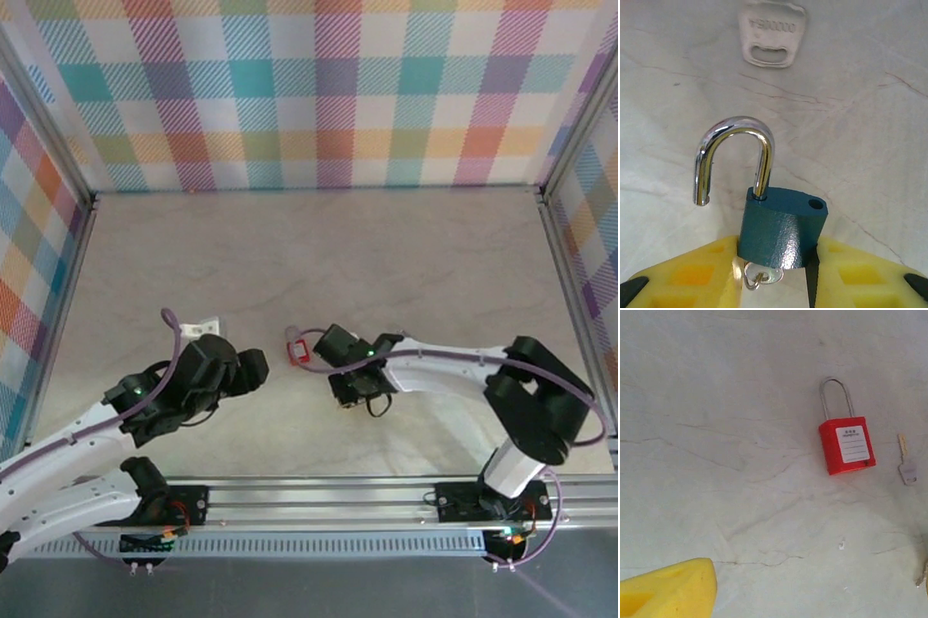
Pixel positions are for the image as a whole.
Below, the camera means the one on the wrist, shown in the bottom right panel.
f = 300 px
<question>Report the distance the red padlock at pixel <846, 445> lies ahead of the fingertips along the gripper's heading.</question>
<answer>Close to 16.4 centimeters.</answer>
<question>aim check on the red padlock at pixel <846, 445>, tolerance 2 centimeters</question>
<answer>No.</answer>
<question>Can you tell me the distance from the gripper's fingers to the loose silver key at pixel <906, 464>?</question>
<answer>The loose silver key at pixel <906, 464> is 22.9 centimeters away.</answer>
